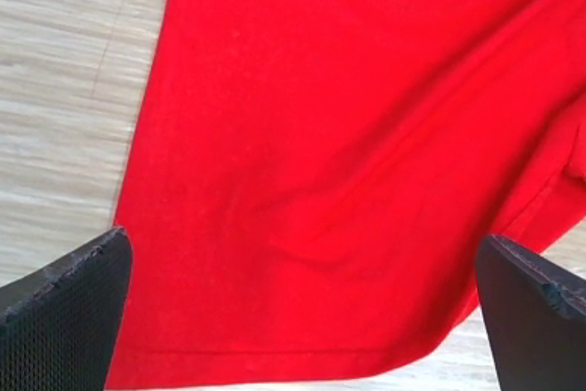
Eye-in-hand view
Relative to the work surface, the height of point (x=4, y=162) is 0.0 centimeters.
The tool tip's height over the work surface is 22.0 centimeters.
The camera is 36.7 centimeters above the work surface.
